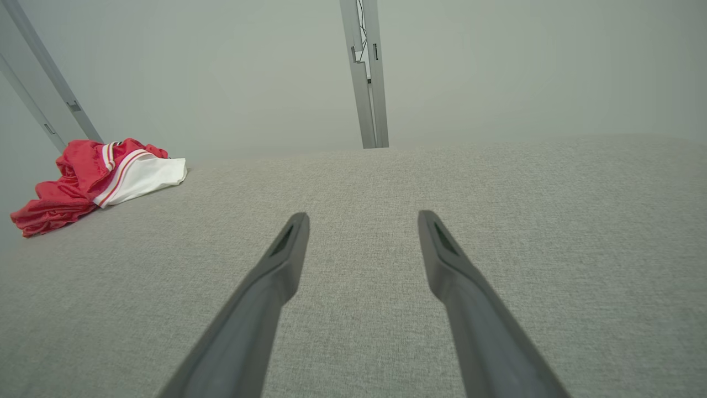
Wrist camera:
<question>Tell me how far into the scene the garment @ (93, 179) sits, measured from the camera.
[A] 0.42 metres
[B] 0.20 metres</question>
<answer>[A] 0.42 metres</answer>
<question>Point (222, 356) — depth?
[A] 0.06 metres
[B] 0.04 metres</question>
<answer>[A] 0.06 metres</answer>
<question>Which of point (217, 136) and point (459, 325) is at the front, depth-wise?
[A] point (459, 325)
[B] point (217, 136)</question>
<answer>[A] point (459, 325)</answer>
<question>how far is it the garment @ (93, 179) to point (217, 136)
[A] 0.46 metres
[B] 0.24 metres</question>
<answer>[A] 0.46 metres</answer>
